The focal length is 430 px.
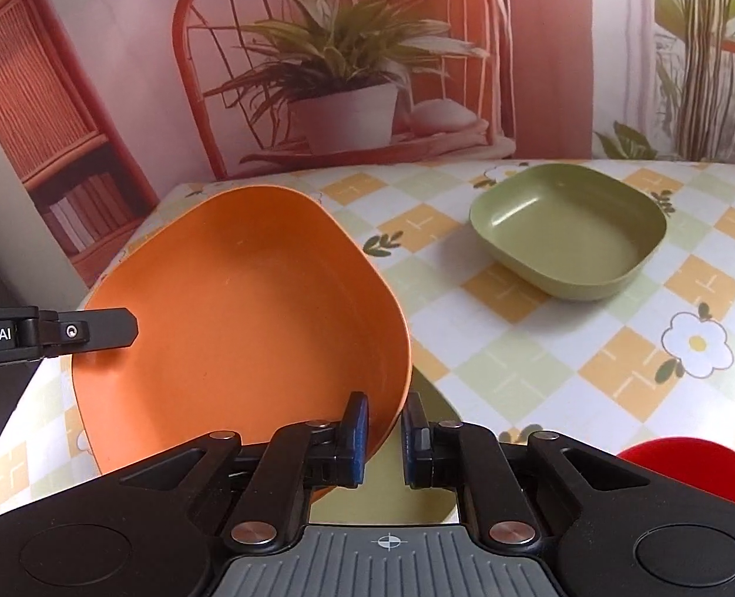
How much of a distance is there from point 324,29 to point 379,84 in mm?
100

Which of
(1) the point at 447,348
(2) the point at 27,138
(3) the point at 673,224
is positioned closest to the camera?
(1) the point at 447,348

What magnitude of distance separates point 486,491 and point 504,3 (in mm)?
521

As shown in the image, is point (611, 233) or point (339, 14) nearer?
point (611, 233)

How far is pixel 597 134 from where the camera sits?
51.1 centimetres

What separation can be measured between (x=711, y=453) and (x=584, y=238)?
22.2 cm

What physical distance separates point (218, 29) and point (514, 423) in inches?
20.00

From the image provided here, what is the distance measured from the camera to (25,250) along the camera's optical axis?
3.272ft

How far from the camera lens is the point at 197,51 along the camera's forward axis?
0.447m

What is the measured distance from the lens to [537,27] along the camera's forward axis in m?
0.423

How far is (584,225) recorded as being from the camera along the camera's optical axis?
33.7 centimetres

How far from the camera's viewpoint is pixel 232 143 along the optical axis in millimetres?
564

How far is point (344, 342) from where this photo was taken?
0.167 meters

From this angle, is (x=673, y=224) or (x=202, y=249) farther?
(x=673, y=224)

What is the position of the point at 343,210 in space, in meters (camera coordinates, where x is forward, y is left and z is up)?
(0.430, 0.024, 0.087)

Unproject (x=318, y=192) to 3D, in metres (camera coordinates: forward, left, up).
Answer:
(0.466, 0.053, 0.115)

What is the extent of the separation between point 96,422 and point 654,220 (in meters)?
0.386

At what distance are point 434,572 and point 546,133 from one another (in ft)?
1.941

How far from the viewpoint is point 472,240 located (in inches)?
14.02

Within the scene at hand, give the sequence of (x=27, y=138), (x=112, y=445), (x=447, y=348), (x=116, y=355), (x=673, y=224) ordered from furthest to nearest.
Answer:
(x=27, y=138), (x=673, y=224), (x=447, y=348), (x=116, y=355), (x=112, y=445)

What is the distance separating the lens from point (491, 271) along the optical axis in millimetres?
328

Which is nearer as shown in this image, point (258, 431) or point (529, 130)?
point (258, 431)

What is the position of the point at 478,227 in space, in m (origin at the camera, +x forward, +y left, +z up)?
(0.328, -0.085, 0.055)
